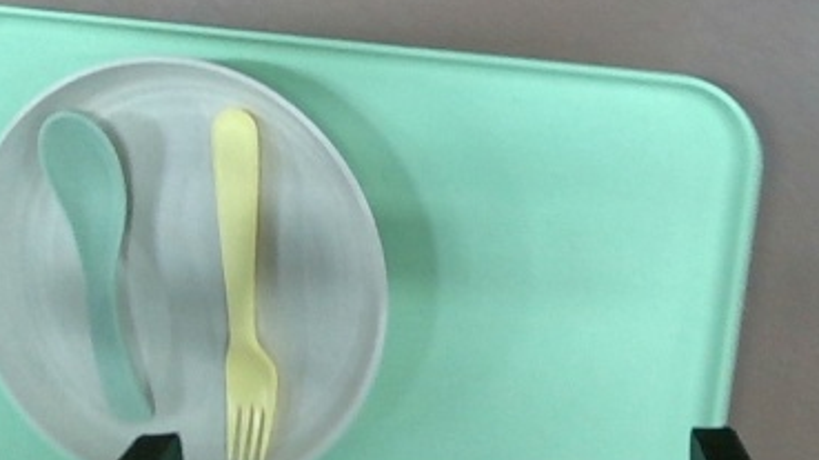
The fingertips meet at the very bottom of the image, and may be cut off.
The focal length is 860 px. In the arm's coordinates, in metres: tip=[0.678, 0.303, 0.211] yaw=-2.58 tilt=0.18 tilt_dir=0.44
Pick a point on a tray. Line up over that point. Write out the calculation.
Tray: at (567, 207)
Going straight down, the gripper lands at: (552, 225)
Offset right in the picture ~ 0.006 m
Offset up in the picture ~ 0.008 m
Picture right, in the arm's axes = (cos(yaw), sin(yaw)) = (cos(-2.58), sin(-2.58)) = (-0.846, -0.533)
Picture up, in the arm's axes = (-sin(yaw), cos(yaw)) = (0.533, -0.846)
Move = offset right * picture right + offset up * picture up = 0.006 * (-0.846, -0.533) + 0.008 * (0.533, -0.846) = (-0.001, -0.010) m
Target = tip + move = (0.678, 0.303) + (-0.001, -0.010) = (0.677, 0.293) m
Length of the move = sqrt((-0.001)**2 + (-0.010)**2) = 0.010 m
Lined up before moving (within 0.02 m)? 0.010 < 0.02, so yes
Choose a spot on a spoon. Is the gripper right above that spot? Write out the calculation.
Spoon: at (83, 172)
Going straight down, the gripper lands at: (552, 225)
Offset right in the picture ~ -0.207 m
Offset up in the picture ~ 0.024 m
Picture right, in the arm's axes = (cos(yaw), sin(yaw)) = (cos(-2.58), sin(-2.58)) = (-0.846, -0.533)
Picture up, in the arm's axes = (-sin(yaw), cos(yaw)) = (0.533, -0.846)
Move = offset right * picture right + offset up * picture up = -0.207 * (-0.846, -0.533) + 0.024 * (0.533, -0.846) = (0.188, 0.090) m
Target = tip + move = (0.678, 0.303) + (0.188, 0.090) = (0.866, 0.393) m
Length of the move = sqrt(0.188**2 + 0.090**2) = 0.208 m
Lined up (within 0.02 m)? 0.208 >= 0.02, so no
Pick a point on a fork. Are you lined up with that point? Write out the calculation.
Fork: at (251, 374)
Going straight down, the gripper lands at: (552, 225)
Offset right in the picture ~ -0.138 m
Offset up in the picture ~ -0.071 m
Picture right, in the arm's axes = (cos(yaw), sin(yaw)) = (cos(-2.58), sin(-2.58)) = (-0.846, -0.533)
Picture up, in the arm's axes = (-sin(yaw), cos(yaw)) = (0.533, -0.846)
Move = offset right * picture right + offset up * picture up = -0.138 * (-0.846, -0.533) + (-0.071) * (0.533, -0.846) = (0.079, 0.134) m
Target = tip + move = (0.678, 0.303) + (0.079, 0.134) = (0.757, 0.437) m
Length of the move = sqrt(0.079**2 + 0.134**2) = 0.156 m
Lined up (within 0.02 m)? 0.156 >= 0.02, so no
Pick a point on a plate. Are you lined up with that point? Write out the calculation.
Plate: at (158, 105)
Going straight down, the gripper lands at: (552, 225)
Offset right in the picture ~ -0.175 m
Offset up in the picture ~ 0.053 m
Picture right, in the arm's axes = (cos(yaw), sin(yaw)) = (cos(-2.58), sin(-2.58)) = (-0.846, -0.533)
Picture up, in the arm's axes = (-sin(yaw), cos(yaw)) = (0.533, -0.846)
Move = offset right * picture right + offset up * picture up = -0.175 * (-0.846, -0.533) + 0.053 * (0.533, -0.846) = (0.176, 0.048) m
Target = tip + move = (0.678, 0.303) + (0.176, 0.048) = (0.854, 0.351) m
Length of the move = sqrt(0.176**2 + 0.048**2) = 0.182 m
Lined up (within 0.02 m)? 0.182 >= 0.02, so no
